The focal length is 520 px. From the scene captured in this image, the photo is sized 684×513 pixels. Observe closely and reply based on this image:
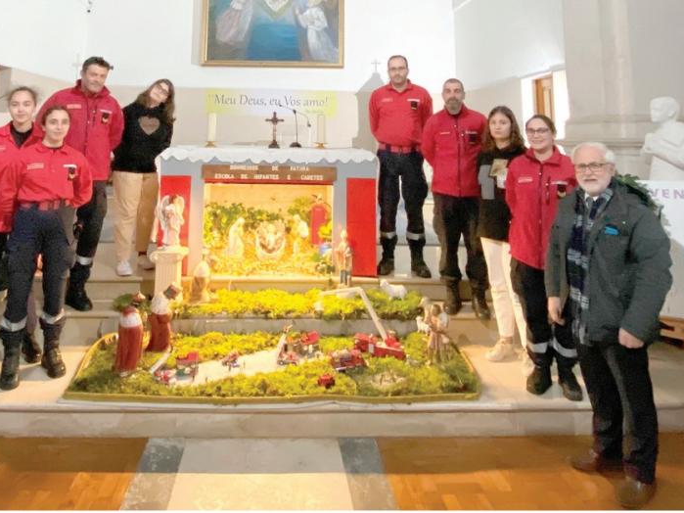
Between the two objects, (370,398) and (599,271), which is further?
(370,398)

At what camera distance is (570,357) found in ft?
8.90

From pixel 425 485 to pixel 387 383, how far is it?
66 cm

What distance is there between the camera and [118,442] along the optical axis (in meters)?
2.48

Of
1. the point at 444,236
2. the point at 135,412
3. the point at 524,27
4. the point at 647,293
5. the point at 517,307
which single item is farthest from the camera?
the point at 524,27

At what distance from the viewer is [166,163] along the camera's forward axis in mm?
3740

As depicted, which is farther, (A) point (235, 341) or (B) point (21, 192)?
(A) point (235, 341)

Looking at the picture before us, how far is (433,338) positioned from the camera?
3072mm

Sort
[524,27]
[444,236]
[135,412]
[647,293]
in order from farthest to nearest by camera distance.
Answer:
[524,27] → [444,236] → [135,412] → [647,293]

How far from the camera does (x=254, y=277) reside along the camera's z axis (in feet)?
12.8

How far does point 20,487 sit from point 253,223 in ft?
8.05

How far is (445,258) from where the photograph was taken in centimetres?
366

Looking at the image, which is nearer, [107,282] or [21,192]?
[21,192]

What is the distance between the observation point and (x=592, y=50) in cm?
417

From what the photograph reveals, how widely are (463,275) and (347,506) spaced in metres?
2.49

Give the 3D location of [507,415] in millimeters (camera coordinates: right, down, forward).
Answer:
(833, 803, 2652)

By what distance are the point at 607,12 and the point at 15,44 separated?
5.69 meters

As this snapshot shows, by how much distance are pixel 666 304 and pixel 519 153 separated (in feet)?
4.14

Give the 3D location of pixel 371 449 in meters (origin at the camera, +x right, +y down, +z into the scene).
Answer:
(0.14, 0.92, 2.47)

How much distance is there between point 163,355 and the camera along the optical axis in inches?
118

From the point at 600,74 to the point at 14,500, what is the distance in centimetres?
462

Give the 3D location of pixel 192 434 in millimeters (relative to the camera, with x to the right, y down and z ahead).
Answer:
(-741, 878, 2542)

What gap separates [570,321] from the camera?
2495mm
